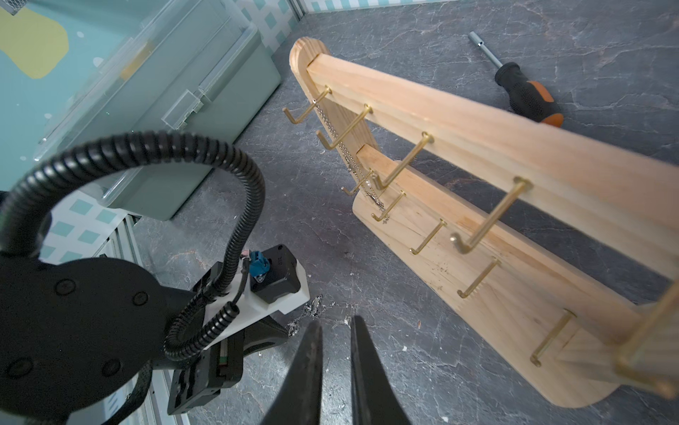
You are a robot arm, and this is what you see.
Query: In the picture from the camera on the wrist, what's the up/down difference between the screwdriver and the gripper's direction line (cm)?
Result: 6.8 cm up in the wrist view.
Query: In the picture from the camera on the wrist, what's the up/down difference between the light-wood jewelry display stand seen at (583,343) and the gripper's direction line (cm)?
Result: 7.2 cm down in the wrist view.
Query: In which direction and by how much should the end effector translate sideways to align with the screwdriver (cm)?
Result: Something like 20.5 cm to the right.
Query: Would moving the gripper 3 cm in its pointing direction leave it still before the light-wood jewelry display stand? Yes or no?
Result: yes
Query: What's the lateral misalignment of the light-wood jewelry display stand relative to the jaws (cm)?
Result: Approximately 18.0 cm to the right.
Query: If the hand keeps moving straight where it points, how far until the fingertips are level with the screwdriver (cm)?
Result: About 20.7 cm.
